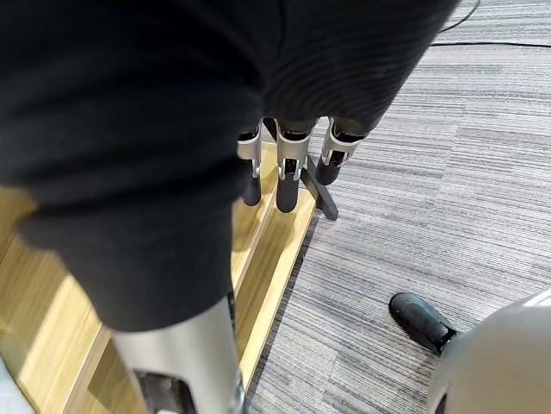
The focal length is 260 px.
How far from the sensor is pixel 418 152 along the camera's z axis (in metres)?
0.575

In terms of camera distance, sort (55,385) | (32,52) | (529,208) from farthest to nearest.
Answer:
1. (529,208)
2. (55,385)
3. (32,52)

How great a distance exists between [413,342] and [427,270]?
0.455ft

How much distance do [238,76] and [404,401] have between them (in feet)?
1.965

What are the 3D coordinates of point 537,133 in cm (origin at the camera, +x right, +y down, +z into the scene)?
(52.8, -16.6, 49.4)

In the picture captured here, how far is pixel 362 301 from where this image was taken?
536 millimetres

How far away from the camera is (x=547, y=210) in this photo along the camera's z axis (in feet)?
1.494

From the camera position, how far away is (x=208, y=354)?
0.200ft

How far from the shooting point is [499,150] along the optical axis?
1.686 ft

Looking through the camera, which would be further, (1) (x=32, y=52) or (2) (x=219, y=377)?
(2) (x=219, y=377)

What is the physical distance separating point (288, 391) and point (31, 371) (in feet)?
1.508

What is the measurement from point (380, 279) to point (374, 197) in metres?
0.183

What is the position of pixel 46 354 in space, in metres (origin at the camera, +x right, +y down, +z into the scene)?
(-0.207, 0.126, 0.236)

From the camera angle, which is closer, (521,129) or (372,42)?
(372,42)

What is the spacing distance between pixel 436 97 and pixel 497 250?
35.8 centimetres

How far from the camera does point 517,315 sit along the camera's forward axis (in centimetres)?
12.1

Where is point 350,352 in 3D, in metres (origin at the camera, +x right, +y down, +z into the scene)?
(0.164, 0.269, 0.517)

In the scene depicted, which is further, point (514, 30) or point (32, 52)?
point (514, 30)

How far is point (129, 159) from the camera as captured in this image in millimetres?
41

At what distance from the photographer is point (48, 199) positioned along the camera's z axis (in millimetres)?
43

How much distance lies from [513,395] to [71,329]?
0.305 meters

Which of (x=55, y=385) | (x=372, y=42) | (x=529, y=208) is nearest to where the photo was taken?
(x=372, y=42)

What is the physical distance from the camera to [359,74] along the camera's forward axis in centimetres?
6.1
